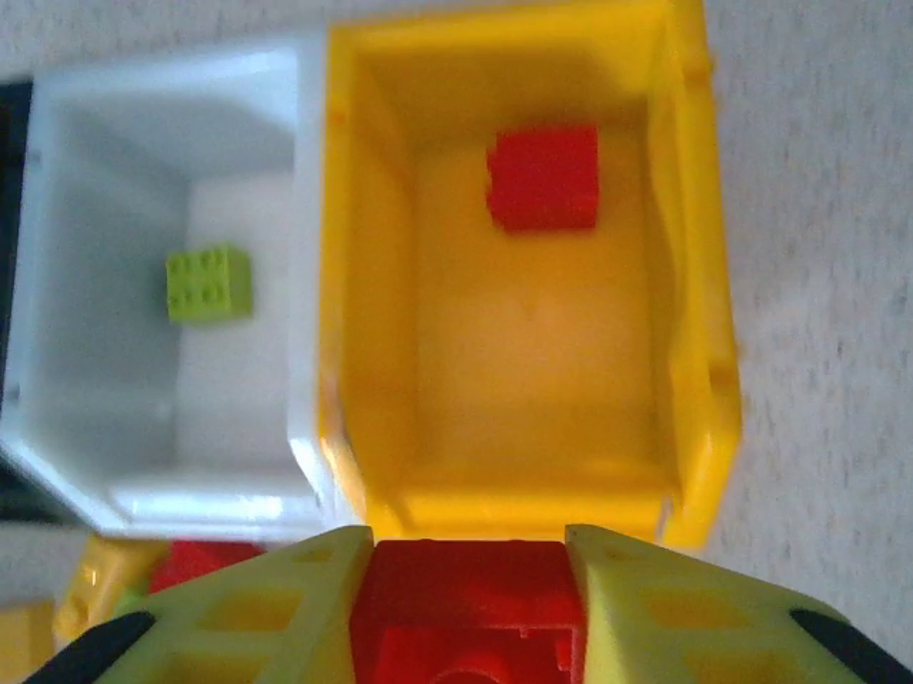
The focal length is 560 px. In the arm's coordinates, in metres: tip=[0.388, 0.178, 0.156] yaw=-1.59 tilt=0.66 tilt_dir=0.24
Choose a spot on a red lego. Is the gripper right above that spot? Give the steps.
Red lego: at (468, 606)
Going straight down, the gripper lands at: (466, 554)
Gap right in the picture ≈ 0.003 m
Gap up in the picture ≈ -0.003 m
Picture right, in the arm's axes = (cos(yaw), sin(yaw)) = (cos(-1.59), sin(-1.59)) = (-0.019, -1.000)
Picture up, in the arm's axes = (-sin(yaw), cos(yaw)) = (1.000, -0.019)
Move = gap right × picture right + gap up × picture up = 0.003 × (-0.019, -1.000) + (-0.003) × (1.000, -0.019) = (-0.003, -0.003) m
Goal = tip + move = (0.388, 0.178) + (-0.003, -0.003) = (0.385, 0.175) m
Length of the move = √((-0.003)² + (-0.003)²) = 0.004 m
Lined up (within 0.02 m)? 0.004 < 0.02, so yes
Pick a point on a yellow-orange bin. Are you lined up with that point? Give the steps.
Yellow-orange bin: at (695, 285)
Going straight down, the gripper lands at: (466, 554)
Gap right in the picture ≈ 0.053 m
Gap up in the picture ≈ 0.062 m
Picture right, in the arm's axes = (cos(yaw), sin(yaw)) = (cos(-1.59), sin(-1.59)) = (-0.019, -1.000)
Picture up, in the arm's axes = (-sin(yaw), cos(yaw)) = (1.000, -0.019)
Move = gap right × picture right + gap up × picture up = 0.053 × (-0.019, -1.000) + 0.062 × (1.000, -0.019) = (0.061, -0.054) m
Goal = tip + move = (0.388, 0.178) + (0.061, -0.054) = (0.449, 0.124) m
Length of the move = √(0.061² + (-0.054)²) = 0.081 m
Lined up (within 0.02 m)? 0.081 ≥ 0.02, so no
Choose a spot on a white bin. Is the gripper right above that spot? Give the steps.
White bin: at (86, 470)
Going straight down, the gripper lands at: (466, 554)
Gap right in the picture ≈ -0.170 m
Gap up in the picture ≈ 0.010 m
Picture right, in the arm's axes = (cos(yaw), sin(yaw)) = (cos(-1.59), sin(-1.59)) = (-0.019, -1.000)
Picture up, in the arm's axes = (-sin(yaw), cos(yaw)) = (1.000, -0.019)
Move = gap right × picture right + gap up × picture up = -0.170 × (-0.019, -1.000) + 0.010 × (1.000, -0.019) = (0.013, 0.170) m
Goal = tip + move = (0.388, 0.178) + (0.013, 0.170) = (0.401, 0.348) m
Length of the move = √(0.013² + 0.170²) = 0.170 m
Lined up (within 0.02 m)? 0.170 ≥ 0.02, so no
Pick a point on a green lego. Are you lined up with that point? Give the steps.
Green lego: at (210, 282)
Going straight down, the gripper lands at: (466, 554)
Gap right in the picture ≈ -0.141 m
Gap up in the picture ≈ 0.092 m
Picture right, in the arm's axes = (cos(yaw), sin(yaw)) = (cos(-1.59), sin(-1.59)) = (-0.019, -1.000)
Picture up, in the arm's axes = (-sin(yaw), cos(yaw)) = (1.000, -0.019)
Move = gap right × picture right + gap up × picture up = -0.141 × (-0.019, -1.000) + 0.092 × (1.000, -0.019) = (0.095, 0.139) m
Goal = tip + move = (0.388, 0.178) + (0.095, 0.139) = (0.483, 0.317) m
Length of the move = √(0.095² + 0.139²) = 0.168 m
Lined up (within 0.02 m)? 0.168 ≥ 0.02, so no
